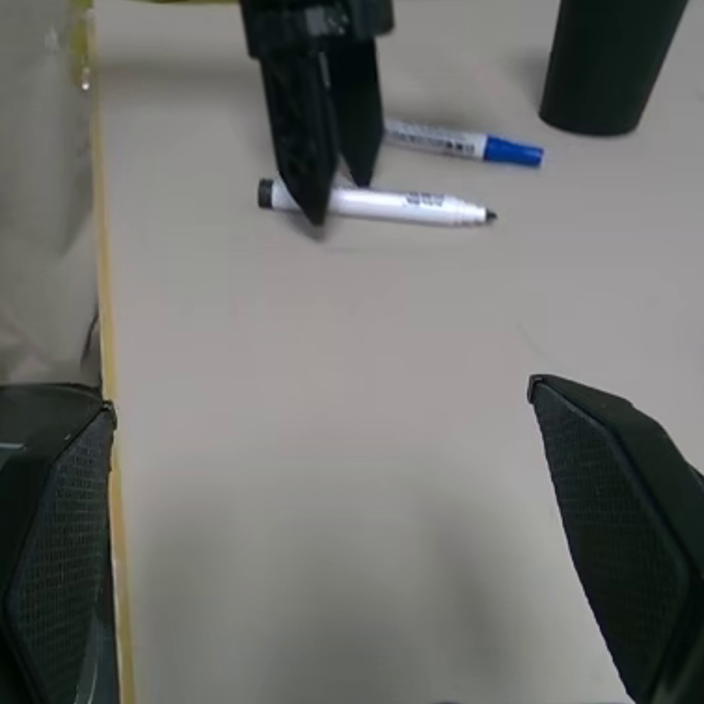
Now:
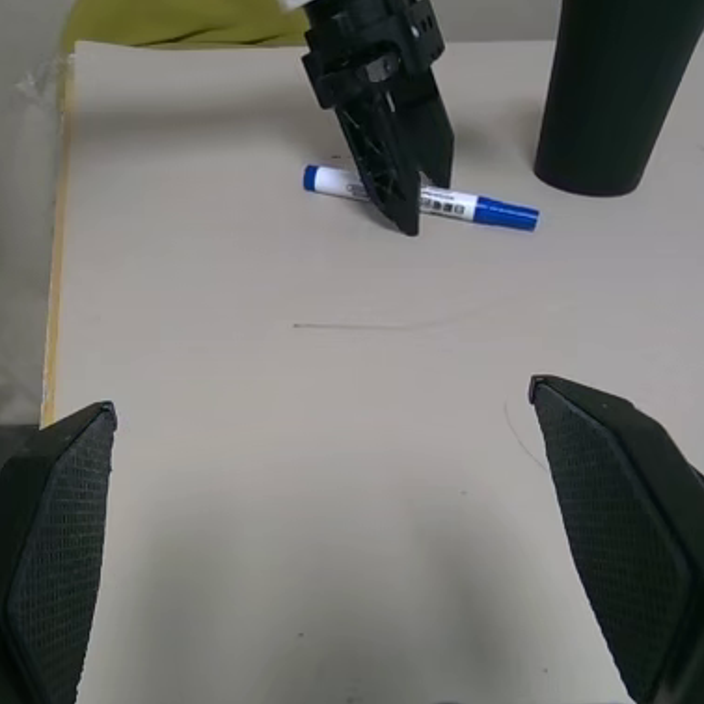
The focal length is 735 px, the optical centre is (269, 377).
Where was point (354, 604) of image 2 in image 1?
[384, 475]
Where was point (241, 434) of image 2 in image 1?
[275, 340]
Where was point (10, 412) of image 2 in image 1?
[22, 372]
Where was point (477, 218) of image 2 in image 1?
[487, 157]
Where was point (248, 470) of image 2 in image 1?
[284, 369]
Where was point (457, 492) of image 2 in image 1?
[472, 387]
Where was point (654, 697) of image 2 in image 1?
on the gripper
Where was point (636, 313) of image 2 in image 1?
[634, 240]
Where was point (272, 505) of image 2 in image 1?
[307, 398]
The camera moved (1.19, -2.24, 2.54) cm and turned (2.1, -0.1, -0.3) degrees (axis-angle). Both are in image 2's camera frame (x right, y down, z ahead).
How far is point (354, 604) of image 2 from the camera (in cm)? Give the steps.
Match in image 1: (384, 475)
Lens distortion: small
With the camera's turn undone = (384, 475) rotated by (-2.1, 0.1, 0.3) degrees = (385, 503)
Shift in y = 503 - 604 = -101 px
Pixels from centre = 503 - 377 = 126 px
Depth = (focal length * move down - pixels from centre * move ahead) / shift = (735 * (-2.24) - 126 * 2.54) / (-101) = (-1646.4 - 320.04) / (-101) = -1966.44 / (-101) = 19.5 cm
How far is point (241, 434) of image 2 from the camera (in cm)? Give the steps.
Match in image 1: (275, 340)
Lens distortion: small
With the camera's turn undone = (275, 340) rotated by (-2.1, 0.1, 0.3) degrees = (276, 367)
Shift in y = 367 - 434 = -67 px
Pixels from centre = 367 - 377 = -10 px
Depth = (focal length * move down - pixels from centre * move ahead) / shift = (735 * (-2.24) - (-10) * 2.54) / (-67) = (-1646.4 - (-25.4)) / (-67) = -1621 / (-67) = 24.2 cm
